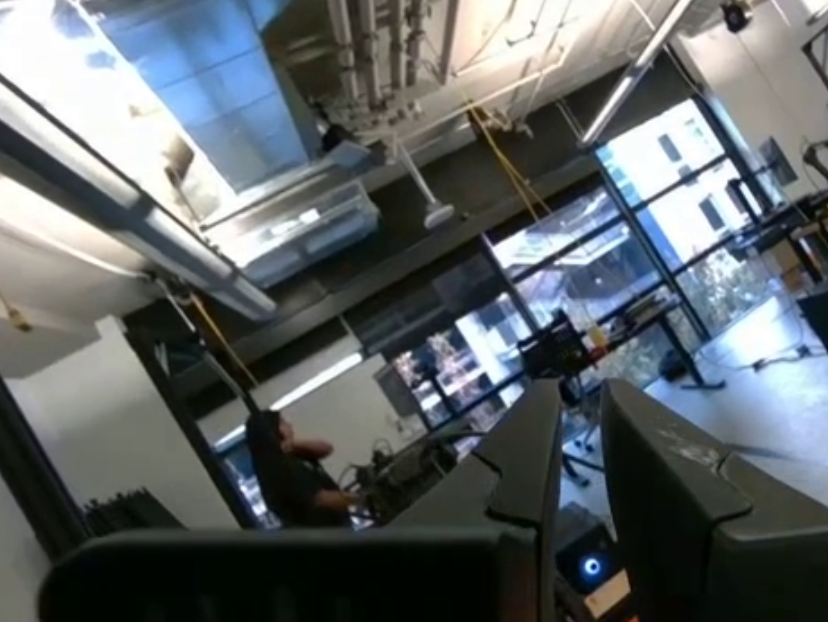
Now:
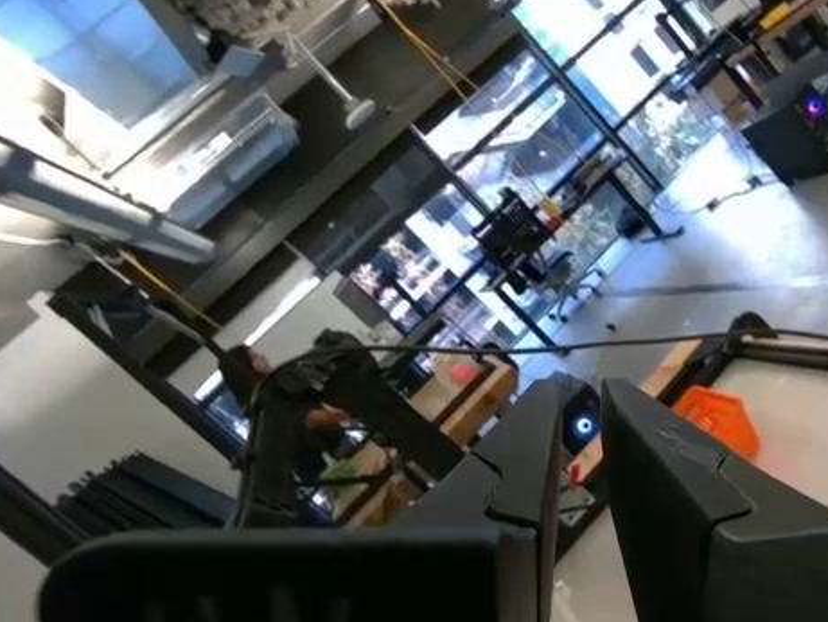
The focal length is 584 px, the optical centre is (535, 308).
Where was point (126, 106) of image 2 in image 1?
[241, 174]
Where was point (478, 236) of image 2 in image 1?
[522, 349]
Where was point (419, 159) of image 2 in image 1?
[482, 265]
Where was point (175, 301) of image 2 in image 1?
[225, 350]
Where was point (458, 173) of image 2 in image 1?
[516, 285]
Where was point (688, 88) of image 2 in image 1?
[750, 249]
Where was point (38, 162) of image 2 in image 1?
[156, 208]
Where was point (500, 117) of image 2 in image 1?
[565, 242]
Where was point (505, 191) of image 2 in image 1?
[557, 312]
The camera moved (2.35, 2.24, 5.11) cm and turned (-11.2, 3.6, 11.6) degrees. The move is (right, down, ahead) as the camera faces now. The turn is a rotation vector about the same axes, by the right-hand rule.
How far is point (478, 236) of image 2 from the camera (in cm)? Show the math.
In image 1: (522, 349)
Lens distortion: small
With the camera's turn undone = (522, 349) rotated by (11.2, -3.6, -11.6) degrees = (482, 241)
Disparity in y = 241 - 236 = 5 px, too small to triangulate
Depth by eye ~ 353.9 cm
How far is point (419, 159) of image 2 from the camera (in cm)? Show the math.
In image 1: (482, 265)
Lens distortion: small
With the camera's turn undone = (482, 265) rotated by (11.2, -3.6, -11.6) degrees = (423, 163)
Disparity in x = 423 - 419 = 4 px, too small to triangulate
Depth by eye ~ 370.5 cm
